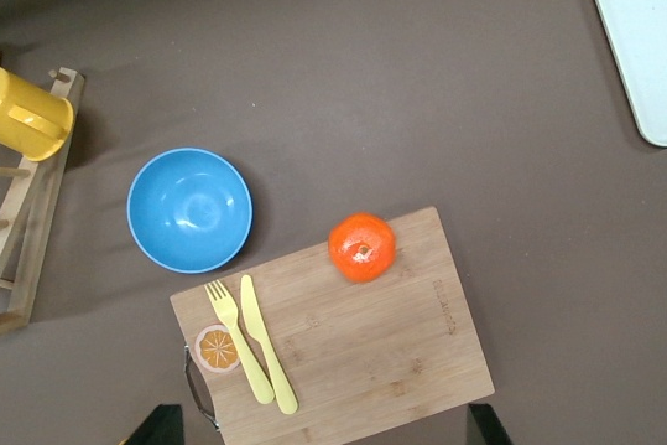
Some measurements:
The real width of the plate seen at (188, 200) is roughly 131 millimeters.
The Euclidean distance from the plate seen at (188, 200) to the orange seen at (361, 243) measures 210 millimeters.
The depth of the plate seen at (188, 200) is 549 millimeters.
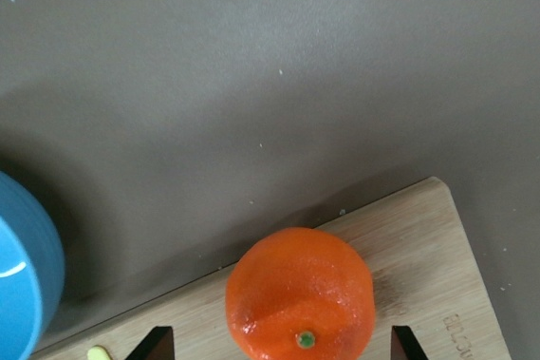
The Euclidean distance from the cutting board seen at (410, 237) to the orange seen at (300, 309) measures 85 millimeters.
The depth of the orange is 158 millimeters.
